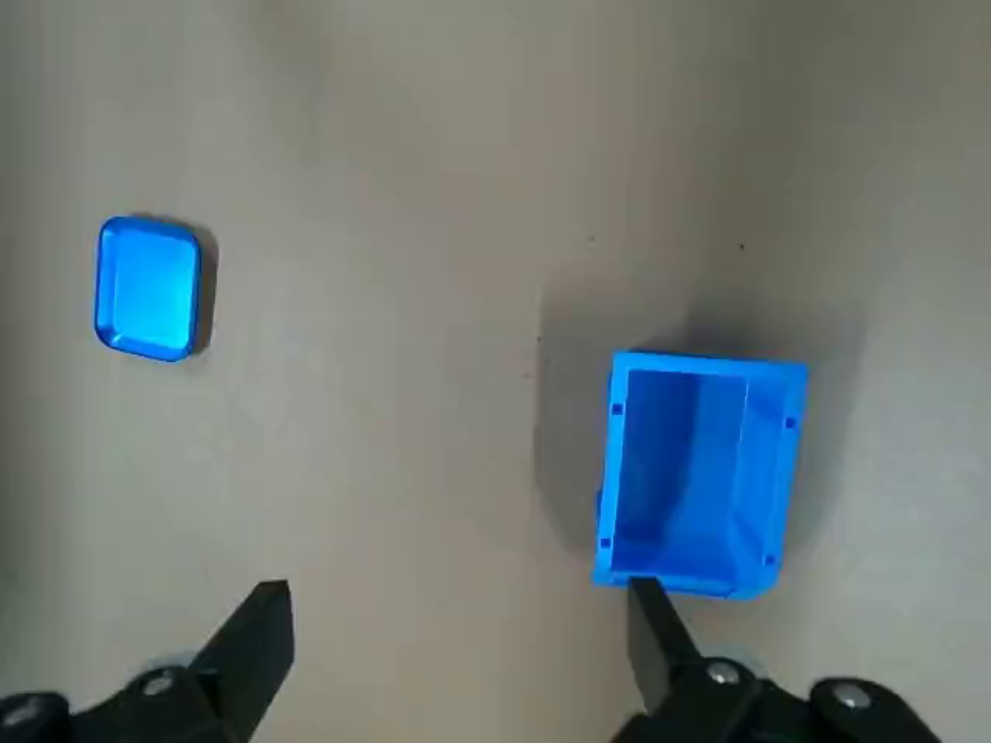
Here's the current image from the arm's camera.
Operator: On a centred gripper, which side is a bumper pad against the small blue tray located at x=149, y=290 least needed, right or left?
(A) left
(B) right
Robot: B
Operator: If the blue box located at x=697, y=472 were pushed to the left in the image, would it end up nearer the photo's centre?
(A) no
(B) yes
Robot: B
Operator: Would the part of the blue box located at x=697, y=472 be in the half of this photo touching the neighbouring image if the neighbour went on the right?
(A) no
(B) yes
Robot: B
